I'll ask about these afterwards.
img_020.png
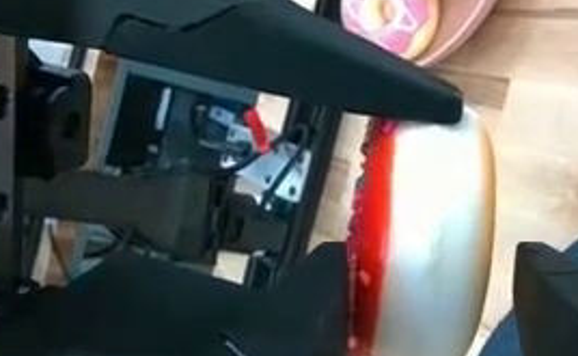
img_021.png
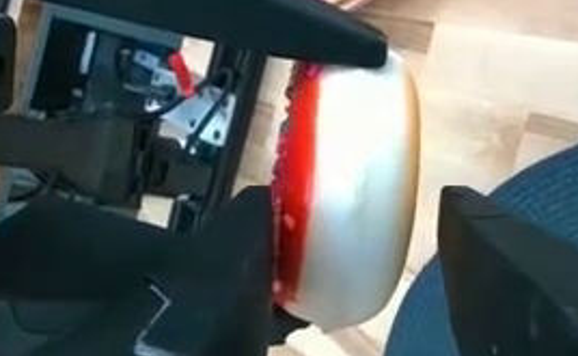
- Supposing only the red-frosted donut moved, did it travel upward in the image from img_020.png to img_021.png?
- Yes
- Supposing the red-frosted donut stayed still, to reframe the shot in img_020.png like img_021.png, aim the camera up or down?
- Down
